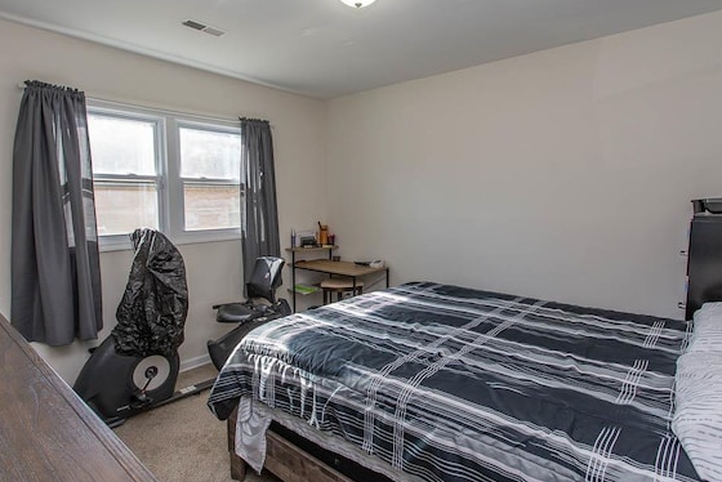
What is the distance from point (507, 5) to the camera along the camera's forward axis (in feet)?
7.51

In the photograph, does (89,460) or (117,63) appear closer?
(89,460)

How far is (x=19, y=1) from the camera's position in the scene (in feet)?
7.37

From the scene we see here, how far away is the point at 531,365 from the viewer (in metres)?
1.62

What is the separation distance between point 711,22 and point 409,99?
2.13 metres

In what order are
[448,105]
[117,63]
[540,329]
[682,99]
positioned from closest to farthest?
[540,329]
[682,99]
[117,63]
[448,105]

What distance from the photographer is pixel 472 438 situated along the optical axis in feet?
4.08

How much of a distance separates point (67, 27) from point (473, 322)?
3.10 meters

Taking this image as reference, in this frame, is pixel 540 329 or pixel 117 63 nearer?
pixel 540 329

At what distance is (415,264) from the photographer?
12.6 feet

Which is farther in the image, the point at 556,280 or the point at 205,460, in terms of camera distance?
the point at 556,280

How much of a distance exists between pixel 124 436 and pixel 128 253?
4.21 feet

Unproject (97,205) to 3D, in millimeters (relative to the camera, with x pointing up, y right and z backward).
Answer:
(257, -1907, -2925)

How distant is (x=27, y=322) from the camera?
2607 millimetres

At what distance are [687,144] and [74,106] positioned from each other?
3.95m

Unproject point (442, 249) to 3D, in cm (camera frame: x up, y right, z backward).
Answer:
(-8, 74, -365)

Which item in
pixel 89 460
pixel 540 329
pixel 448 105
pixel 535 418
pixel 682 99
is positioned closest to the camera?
pixel 89 460

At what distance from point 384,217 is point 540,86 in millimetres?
1771

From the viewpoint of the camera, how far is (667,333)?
195 cm

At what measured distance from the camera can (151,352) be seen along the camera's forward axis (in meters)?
2.70

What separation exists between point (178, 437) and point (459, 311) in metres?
1.88

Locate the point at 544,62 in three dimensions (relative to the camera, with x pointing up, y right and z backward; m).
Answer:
(1.32, 1.36, -2.98)

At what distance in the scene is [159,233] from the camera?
108 inches
